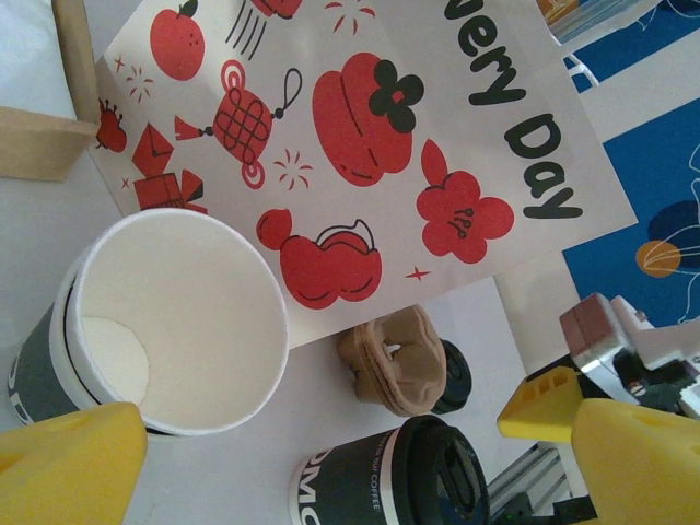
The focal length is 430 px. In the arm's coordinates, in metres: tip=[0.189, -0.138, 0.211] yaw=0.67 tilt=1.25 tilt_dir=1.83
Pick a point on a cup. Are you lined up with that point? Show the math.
Cup: at (176, 317)
Going straight down, the gripper lands at: (34, 496)
Offset right in the image ≈ 0.017 m
Offset up in the image ≈ 0.080 m
Image right, in the arm's axes = (cos(yaw), sin(yaw)) = (cos(0.67), sin(0.67)) = (0.784, 0.621)
Image up, in the arm's axes = (-sin(yaw), cos(yaw)) = (-0.621, 0.784)
Move = offset right × image right + offset up × image up = 0.017 × (0.784, 0.621) + 0.080 × (-0.621, 0.784) = (-0.036, 0.073) m
New position = tip + move = (0.189, -0.138) + (-0.036, 0.073) = (0.153, -0.065) m
Distance to move = √((-0.036)² + 0.073²) = 0.081 m
Lined up (within 0.02 m)? 0.081 ≥ 0.02, so no
